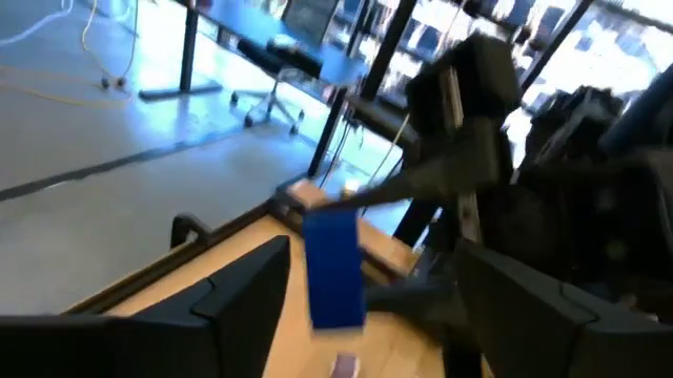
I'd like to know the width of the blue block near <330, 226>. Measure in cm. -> 1.5 cm
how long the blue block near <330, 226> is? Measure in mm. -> 33 mm
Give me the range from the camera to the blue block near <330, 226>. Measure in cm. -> 9.8 cm
